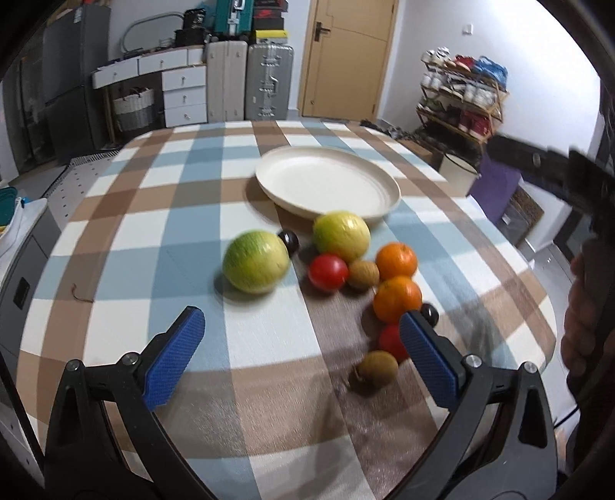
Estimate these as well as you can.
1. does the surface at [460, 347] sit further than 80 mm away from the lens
yes
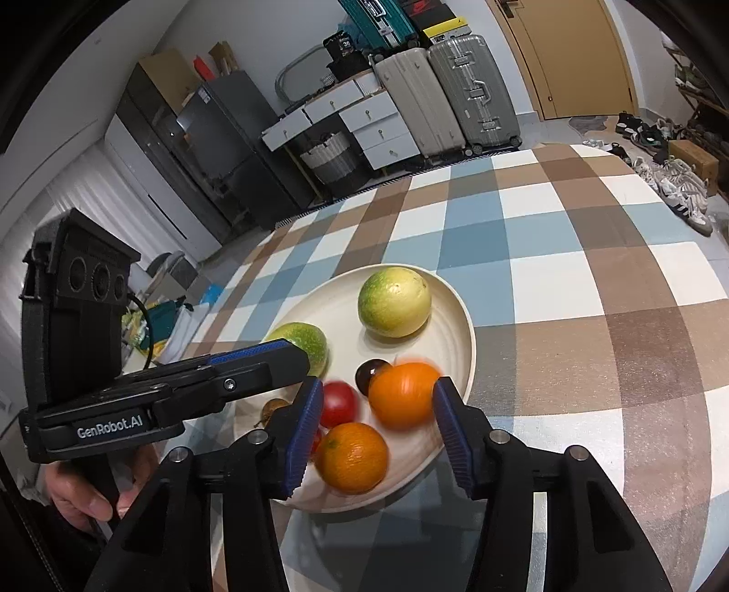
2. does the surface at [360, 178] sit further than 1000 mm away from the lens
yes
